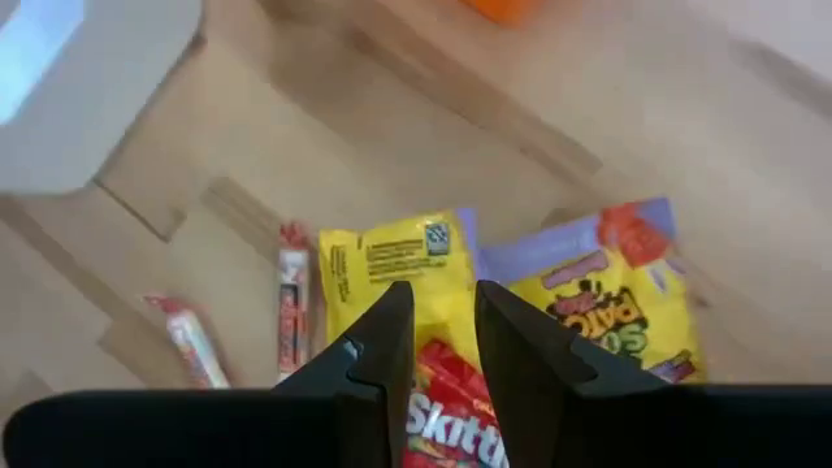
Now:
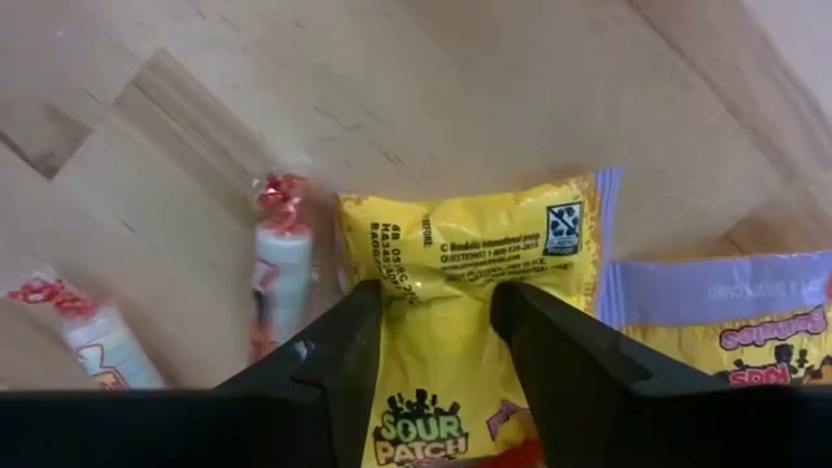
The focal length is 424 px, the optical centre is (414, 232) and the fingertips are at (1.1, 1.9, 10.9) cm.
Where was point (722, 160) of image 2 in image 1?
[526, 178]
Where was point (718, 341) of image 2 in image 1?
[541, 284]
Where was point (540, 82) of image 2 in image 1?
[412, 157]
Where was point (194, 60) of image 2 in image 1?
[238, 173]
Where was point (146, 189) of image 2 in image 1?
[214, 242]
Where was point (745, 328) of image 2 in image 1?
[555, 272]
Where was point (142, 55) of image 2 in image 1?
[213, 174]
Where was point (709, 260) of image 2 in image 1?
[527, 236]
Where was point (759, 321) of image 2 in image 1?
[562, 266]
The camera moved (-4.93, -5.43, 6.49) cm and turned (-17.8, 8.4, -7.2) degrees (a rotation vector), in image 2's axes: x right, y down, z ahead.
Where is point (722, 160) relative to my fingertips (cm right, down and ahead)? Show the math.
Match in image 1: (526, 178)
Lens distortion: small
With the camera's turn undone = (526, 178) rotated by (17.8, -8.4, 7.2) degrees = (483, 50)
Shift in x = 483 - 722 = -239 px
Pixels from centre = 483 - 414 = 69 px
Depth = (focal length × move right - pixels from centre × move ahead) / shift = (424 × (-4.93) - 69 × 6.49) / (-239) = (-2090.32 - 447.81) / (-239) = -2538.13 / (-239) = 10.6 cm
Right of the camera = (x - centre x) × depth / focal length = (722 - 414) × 10.6 / 424 = 7.7 cm
Down from the camera = (y - centre y) × depth / focal length = (160 - 232) × 10.6 / 424 = -1.8 cm
From the fingertips = (right, down, depth) - fingertips = (7.7, -1.8, 10.6) - (1.1, 1.9, 10.9) = (6.6, -3.7, -0.3) cm
Would closing now pinch that exact spot? no
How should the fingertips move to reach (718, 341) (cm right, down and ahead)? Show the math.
Match in image 1: (541, 284)
Lens distortion: small
With the camera's turn undone = (541, 284) rotated by (17.8, -8.4, 7.2) degrees = (477, 163)
Shift in x = 477 - 718 = -241 px
Pixels from centre = 477 - 414 = 63 px
Depth = (focal length × move right - pixels from centre × move ahead) / shift = (424 × (-4.93) - 63 × 6.49) / (-241) = (-2090.32 - 408.87) / (-241) = -2499.19 / (-241) = 10.4 cm
Right of the camera = (x - centre x) × depth / focal length = (718 - 414) × 10.4 / 424 = 7.5 cm
Down from the camera = (y - centre y) × depth / focal length = (341 - 232) × 10.4 / 424 = 2.7 cm
From the fingertips = (right, down, depth) - fingertips = (7.5, 2.7, 10.4) - (1.1, 1.9, 10.9) = (6.4, 0.8, -0.5) cm
Would closing now pinch that exact spot? no
